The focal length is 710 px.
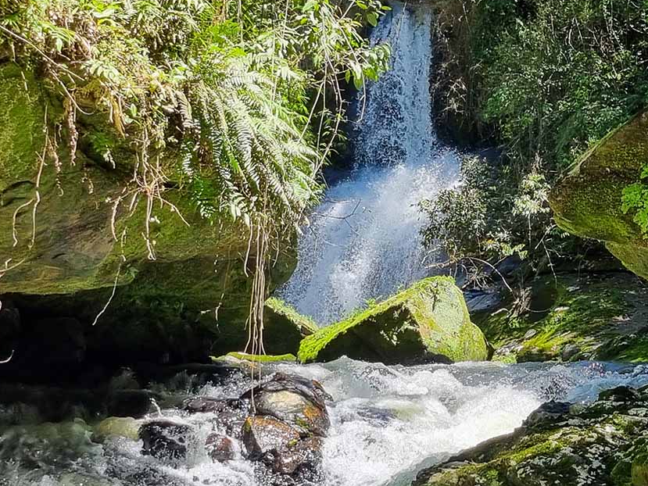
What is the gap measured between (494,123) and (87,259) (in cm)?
1186

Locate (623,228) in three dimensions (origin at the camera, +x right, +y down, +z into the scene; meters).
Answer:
(1.37, -0.07, 3.13)

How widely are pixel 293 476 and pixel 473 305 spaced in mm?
7353

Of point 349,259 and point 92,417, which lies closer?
point 92,417

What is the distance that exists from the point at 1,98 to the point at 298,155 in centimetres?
186

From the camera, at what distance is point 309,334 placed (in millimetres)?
11919

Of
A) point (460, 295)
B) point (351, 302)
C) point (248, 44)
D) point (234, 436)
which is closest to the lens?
point (248, 44)

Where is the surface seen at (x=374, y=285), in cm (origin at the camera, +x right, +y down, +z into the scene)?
(107, 91, 1507)

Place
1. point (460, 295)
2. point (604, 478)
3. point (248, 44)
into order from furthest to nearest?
point (460, 295)
point (248, 44)
point (604, 478)

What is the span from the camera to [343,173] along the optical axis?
18554 millimetres

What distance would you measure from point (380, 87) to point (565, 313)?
8.99m

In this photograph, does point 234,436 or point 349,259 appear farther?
point 349,259

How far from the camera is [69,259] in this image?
5.83 meters

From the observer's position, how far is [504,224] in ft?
40.5

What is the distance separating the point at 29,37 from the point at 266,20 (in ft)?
7.06

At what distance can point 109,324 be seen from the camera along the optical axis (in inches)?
364

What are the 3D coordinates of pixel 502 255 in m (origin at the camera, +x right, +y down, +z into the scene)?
(3.14, 0.23, 12.23)

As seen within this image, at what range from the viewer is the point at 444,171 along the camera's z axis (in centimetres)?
1637

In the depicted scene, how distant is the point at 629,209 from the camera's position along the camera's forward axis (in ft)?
10.1

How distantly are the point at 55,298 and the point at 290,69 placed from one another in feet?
15.2

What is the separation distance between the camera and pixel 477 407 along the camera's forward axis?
7.70m

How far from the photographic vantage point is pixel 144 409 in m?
8.03
